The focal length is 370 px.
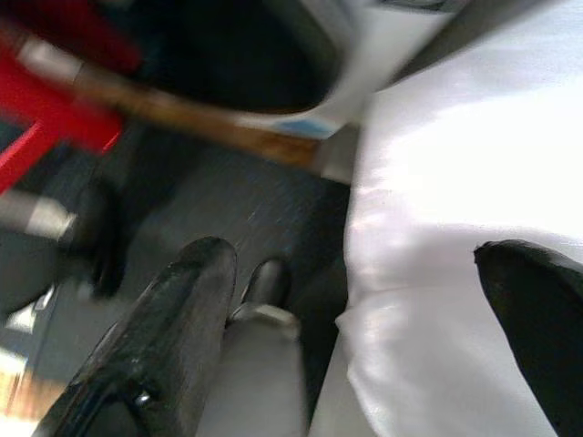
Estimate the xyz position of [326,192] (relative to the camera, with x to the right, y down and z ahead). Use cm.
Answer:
(5.7, -3.6, 62.1)

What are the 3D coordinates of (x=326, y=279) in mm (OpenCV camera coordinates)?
(55, 108, 599)

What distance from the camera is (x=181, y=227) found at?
2.039 feet

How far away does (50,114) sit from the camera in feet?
1.701

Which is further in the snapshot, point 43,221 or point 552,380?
point 43,221

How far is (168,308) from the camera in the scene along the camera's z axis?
63 mm

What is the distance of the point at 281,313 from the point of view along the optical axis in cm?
27.3

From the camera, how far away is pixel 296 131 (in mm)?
592

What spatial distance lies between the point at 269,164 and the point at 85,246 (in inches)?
12.70

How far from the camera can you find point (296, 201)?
0.628 metres

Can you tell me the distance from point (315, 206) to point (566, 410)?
55.8 centimetres

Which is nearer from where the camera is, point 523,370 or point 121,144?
point 523,370

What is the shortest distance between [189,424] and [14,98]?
0.545 m

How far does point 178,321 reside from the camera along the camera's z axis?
0.063 m

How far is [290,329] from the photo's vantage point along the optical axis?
254 mm

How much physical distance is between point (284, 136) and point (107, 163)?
30.1 centimetres

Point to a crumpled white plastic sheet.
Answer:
[437,228]

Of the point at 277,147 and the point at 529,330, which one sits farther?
the point at 277,147
